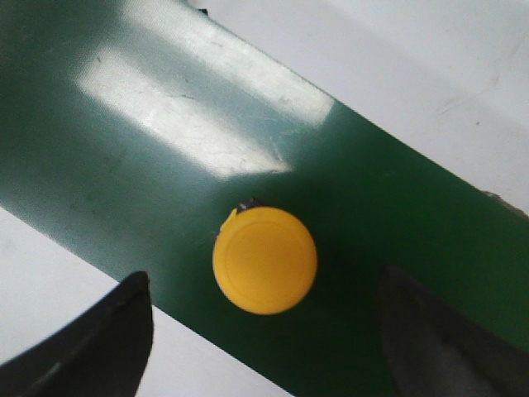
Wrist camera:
The range from the camera to the yellow button near 265,260 is 0.15 meters.
